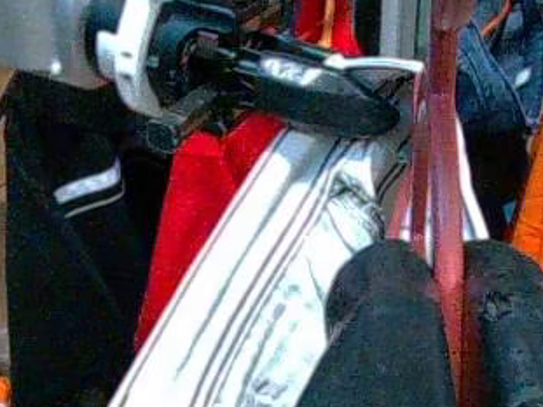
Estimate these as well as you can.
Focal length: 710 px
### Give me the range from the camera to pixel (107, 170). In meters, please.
Pixel (107, 170) sits about 0.636 m away.

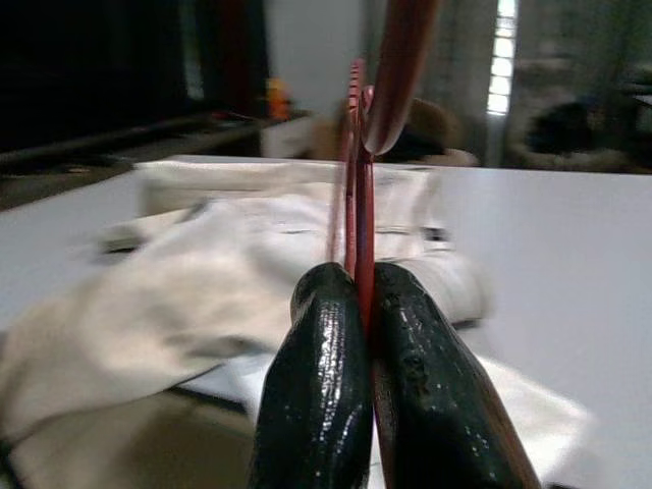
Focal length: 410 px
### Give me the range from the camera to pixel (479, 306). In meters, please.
Pixel (479, 306) sits about 0.331 m away.

